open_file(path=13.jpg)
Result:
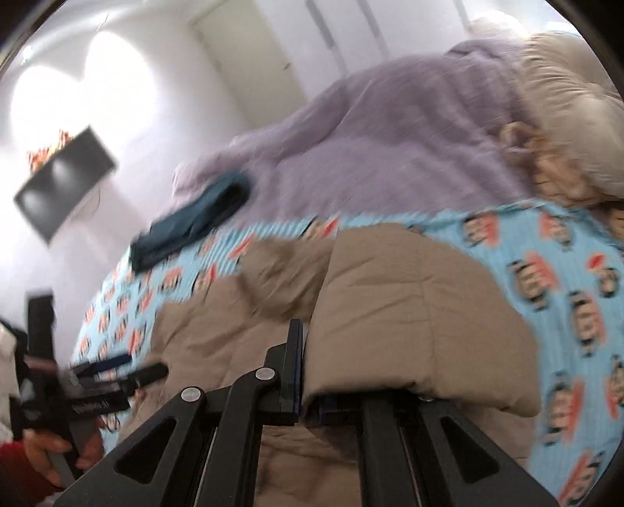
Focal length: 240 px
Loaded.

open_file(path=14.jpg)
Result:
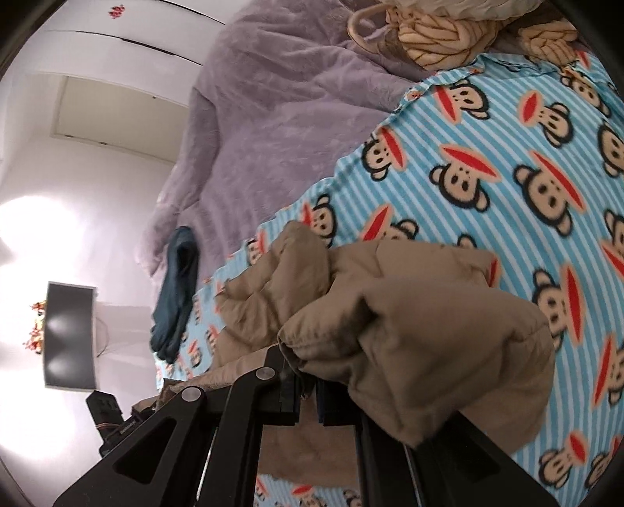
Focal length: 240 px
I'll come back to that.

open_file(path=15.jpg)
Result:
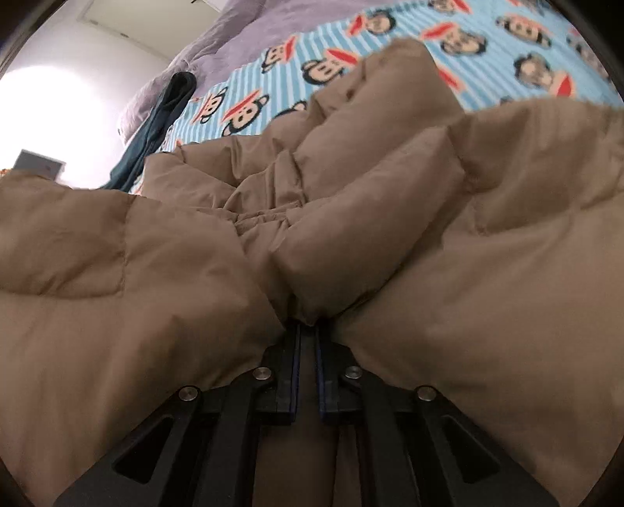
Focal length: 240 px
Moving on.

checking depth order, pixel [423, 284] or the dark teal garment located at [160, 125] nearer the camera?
Pixel [423, 284].
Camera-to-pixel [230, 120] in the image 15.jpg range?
0.297 metres.
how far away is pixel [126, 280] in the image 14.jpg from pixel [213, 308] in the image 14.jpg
1.535 metres.
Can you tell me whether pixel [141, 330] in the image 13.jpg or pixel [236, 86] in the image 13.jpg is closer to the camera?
Pixel [141, 330] in the image 13.jpg.
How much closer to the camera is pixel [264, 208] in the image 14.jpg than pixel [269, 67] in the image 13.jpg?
1.276 metres.
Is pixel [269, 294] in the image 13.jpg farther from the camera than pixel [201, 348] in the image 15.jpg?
Yes.
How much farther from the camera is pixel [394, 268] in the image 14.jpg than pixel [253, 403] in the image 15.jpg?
0.180 metres.
